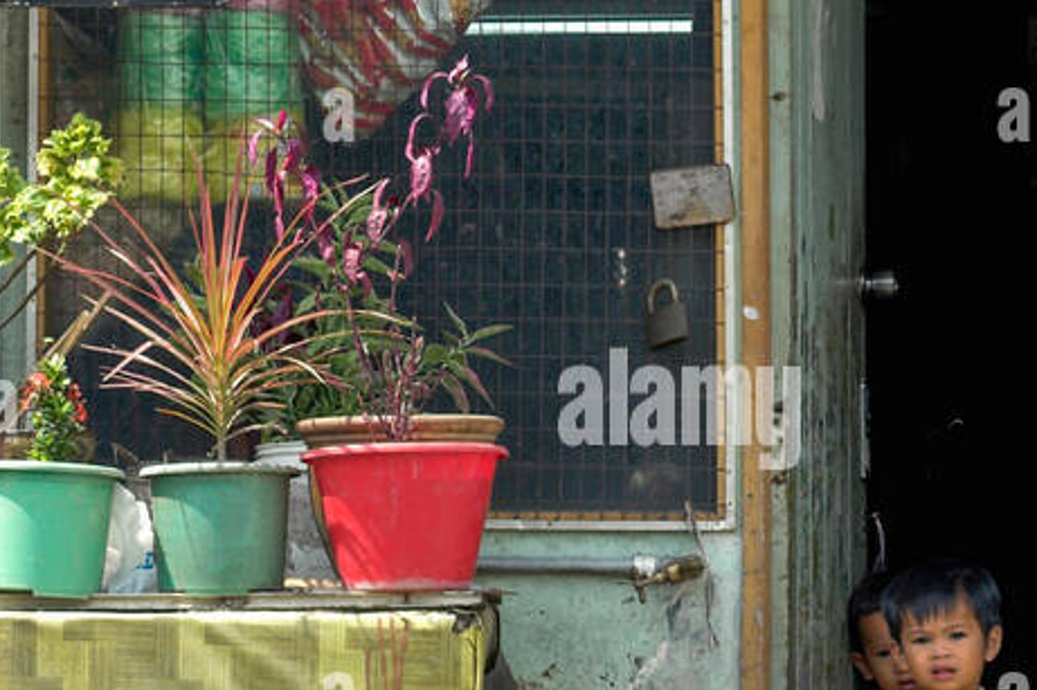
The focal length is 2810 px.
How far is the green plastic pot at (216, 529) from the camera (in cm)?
528.5
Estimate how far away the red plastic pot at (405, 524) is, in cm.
532.0
